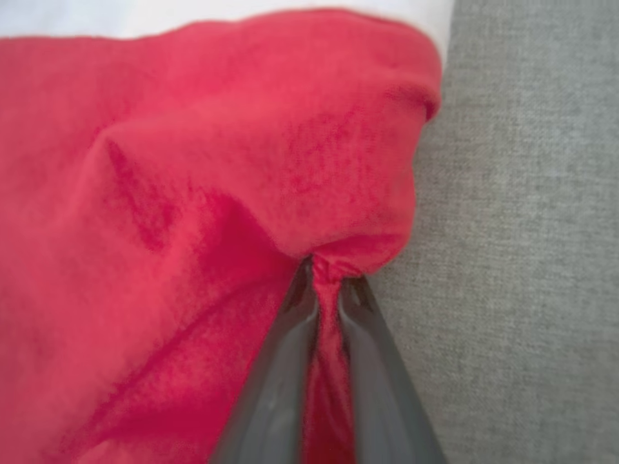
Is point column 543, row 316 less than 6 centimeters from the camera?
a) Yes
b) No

b

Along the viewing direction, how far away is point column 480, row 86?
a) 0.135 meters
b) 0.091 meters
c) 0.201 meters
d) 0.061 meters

b

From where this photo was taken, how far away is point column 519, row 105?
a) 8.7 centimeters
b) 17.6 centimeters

a

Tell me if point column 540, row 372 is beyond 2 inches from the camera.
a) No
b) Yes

b

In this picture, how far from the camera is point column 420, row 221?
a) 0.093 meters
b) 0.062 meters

a

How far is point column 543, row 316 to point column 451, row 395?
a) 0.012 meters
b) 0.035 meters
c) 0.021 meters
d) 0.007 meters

b

